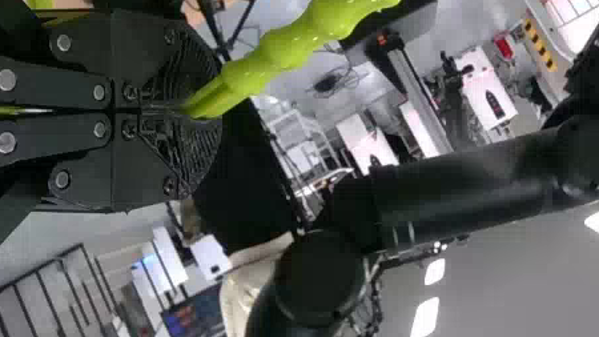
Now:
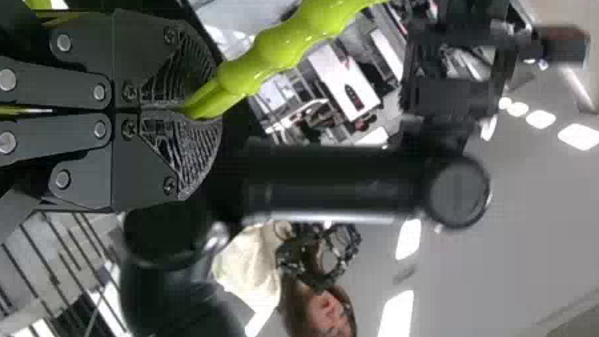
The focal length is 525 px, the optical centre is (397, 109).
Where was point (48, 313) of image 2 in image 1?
out of view
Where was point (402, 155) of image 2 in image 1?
moved
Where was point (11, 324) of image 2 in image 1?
out of view
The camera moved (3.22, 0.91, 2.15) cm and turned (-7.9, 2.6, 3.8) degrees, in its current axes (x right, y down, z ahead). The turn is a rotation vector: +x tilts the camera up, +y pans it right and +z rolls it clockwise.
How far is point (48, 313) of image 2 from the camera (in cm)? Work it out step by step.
Same point in image 1: out of view, so can't triangulate
Depth ≈ 608.6 cm
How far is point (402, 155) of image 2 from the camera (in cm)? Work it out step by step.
Same point in image 1: it moved, so can't triangulate
Depth ≈ 52.0 cm
